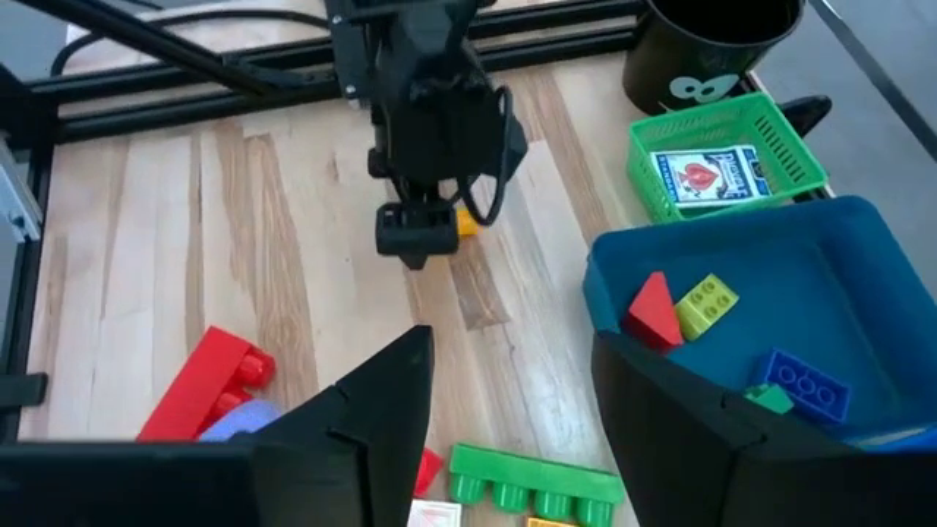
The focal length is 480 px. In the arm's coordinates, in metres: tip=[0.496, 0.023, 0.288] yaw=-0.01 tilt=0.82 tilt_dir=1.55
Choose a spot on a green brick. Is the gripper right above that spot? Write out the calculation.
Green brick: pixel (535, 480)
Where the gripper would land: (474, 453)
Offset right in the image: about 0.043 m
Offset up in the image: about -0.018 m
Image right, in the arm's axes = (cos(yaw), sin(yaw)) = (cos(-0.01), sin(-0.01)) = (1.000, -0.010)
Image up, in the arm's axes = (-sin(yaw), cos(yaw)) = (0.010, 1.000)
Move = offset right * image right + offset up * image up = 0.043 * (1.000, -0.010) + (-0.018) * (0.010, 1.000) = (0.043, -0.018) m
New position = tip + move = (0.496, 0.023) + (0.043, -0.018) = (0.539, 0.005) m
Length of the move = sqrt(0.043^2 + (-0.018)^2) = 0.047 m
Lined up (within 0.02 m)? 0.047 >= 0.02, so no
